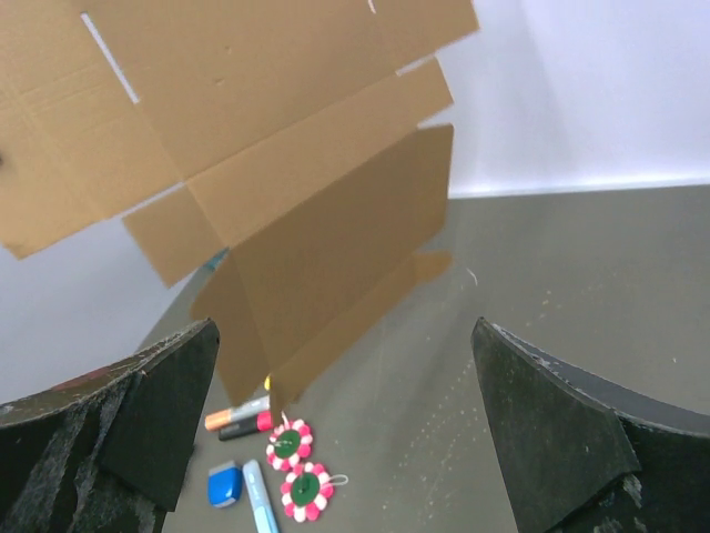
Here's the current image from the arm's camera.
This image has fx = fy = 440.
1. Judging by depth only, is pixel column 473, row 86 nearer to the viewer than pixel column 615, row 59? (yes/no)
no
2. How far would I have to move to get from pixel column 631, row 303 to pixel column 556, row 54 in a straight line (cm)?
36.9 centimetres
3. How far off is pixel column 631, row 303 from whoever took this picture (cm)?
56.8 centimetres
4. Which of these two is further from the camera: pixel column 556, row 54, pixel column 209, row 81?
pixel column 556, row 54
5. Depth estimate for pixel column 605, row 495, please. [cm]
7.4 centimetres
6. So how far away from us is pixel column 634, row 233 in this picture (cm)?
64.2 centimetres
